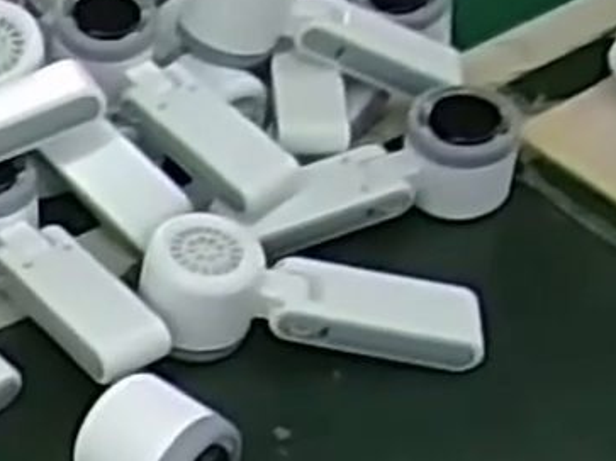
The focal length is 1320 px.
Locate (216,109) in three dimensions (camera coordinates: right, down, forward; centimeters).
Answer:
(-5.0, -6.6, 72.6)

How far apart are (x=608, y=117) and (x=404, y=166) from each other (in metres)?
0.170

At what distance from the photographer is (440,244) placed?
2.419 feet

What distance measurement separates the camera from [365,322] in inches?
25.95

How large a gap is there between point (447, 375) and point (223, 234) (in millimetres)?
127

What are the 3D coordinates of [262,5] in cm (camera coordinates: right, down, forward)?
(-2.7, -12.6, 75.8)

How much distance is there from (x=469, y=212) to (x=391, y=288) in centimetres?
9.2

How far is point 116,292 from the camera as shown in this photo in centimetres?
64.0

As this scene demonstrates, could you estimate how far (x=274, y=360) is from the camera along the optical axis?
66.4 cm

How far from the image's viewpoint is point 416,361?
2.185ft

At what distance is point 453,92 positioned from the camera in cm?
75.0

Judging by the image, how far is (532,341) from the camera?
2.209ft

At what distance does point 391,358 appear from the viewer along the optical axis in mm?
667

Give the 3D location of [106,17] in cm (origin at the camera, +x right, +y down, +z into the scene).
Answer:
(-11.2, -11.9, 73.6)

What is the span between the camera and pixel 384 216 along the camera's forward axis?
0.734 m

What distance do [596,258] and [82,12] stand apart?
0.989 ft
